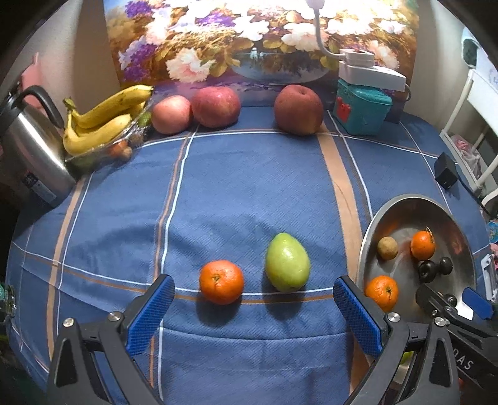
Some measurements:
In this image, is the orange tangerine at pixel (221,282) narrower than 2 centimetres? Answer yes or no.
no
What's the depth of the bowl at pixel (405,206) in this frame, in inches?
It's 6.9 inches away.
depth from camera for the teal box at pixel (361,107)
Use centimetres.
Somewhere near 21.8 centimetres.
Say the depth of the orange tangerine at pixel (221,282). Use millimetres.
It's about 145 millimetres away.
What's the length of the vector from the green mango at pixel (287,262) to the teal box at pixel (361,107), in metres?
Around 0.255 metres.
